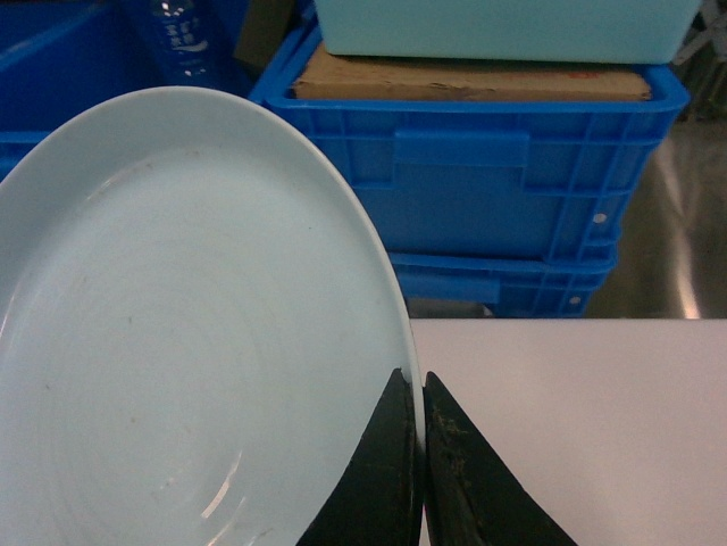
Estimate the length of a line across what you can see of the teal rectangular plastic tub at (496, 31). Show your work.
Real size ~ 28.9 cm
Endpoints: (323, 31), (685, 31)
Size in pixels = 685 - 323 = 362 px
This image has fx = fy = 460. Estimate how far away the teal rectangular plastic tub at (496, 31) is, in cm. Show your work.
Distance from the camera = focal length * real size / size in pixels = 460 * 28.9 / 362 = 36.7 cm
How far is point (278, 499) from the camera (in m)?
0.111
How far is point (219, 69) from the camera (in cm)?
65.1
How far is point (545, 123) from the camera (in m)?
0.334
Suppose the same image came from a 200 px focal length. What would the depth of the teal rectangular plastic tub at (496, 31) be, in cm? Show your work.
Distance from the camera = focal length * real size / size in pixels = 200 * 28.9 / 362 = 16.0 cm
